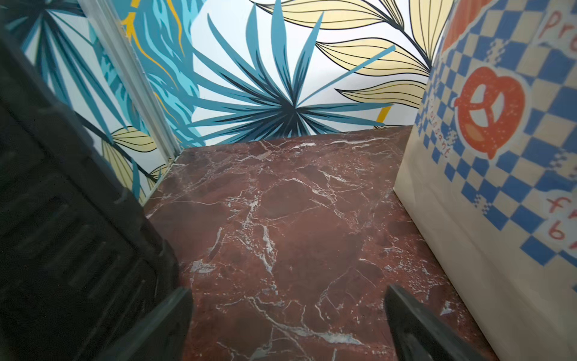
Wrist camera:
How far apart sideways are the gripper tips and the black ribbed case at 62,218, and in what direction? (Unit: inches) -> Left: 5.2 in
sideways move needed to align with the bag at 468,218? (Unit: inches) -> Right: 5.7 in
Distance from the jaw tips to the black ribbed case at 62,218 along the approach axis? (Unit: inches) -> 1.3 in
